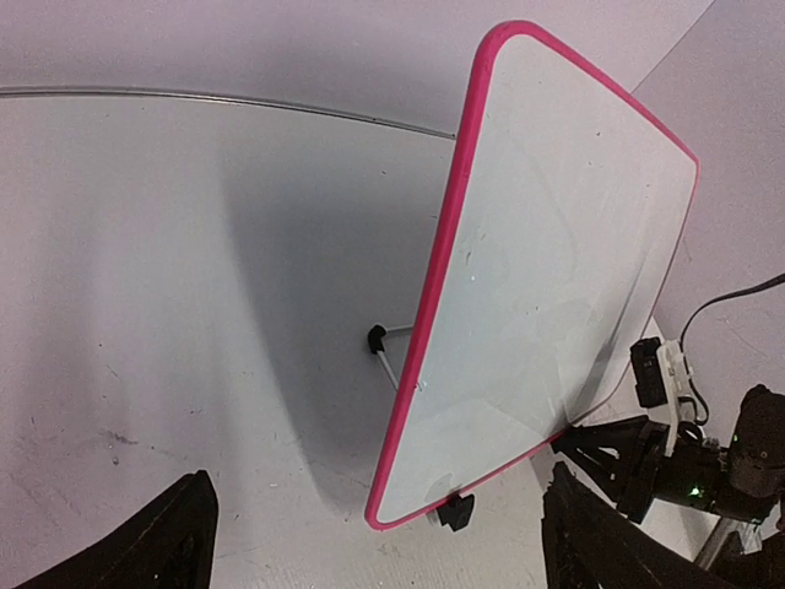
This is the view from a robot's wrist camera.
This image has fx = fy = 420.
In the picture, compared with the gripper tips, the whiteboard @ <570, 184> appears higher.
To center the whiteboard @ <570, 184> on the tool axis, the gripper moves 9.0 centimeters right and 5.3 centimeters up.
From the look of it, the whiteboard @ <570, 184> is 18.3 centimeters from the camera.
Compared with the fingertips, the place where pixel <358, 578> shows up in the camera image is lower.
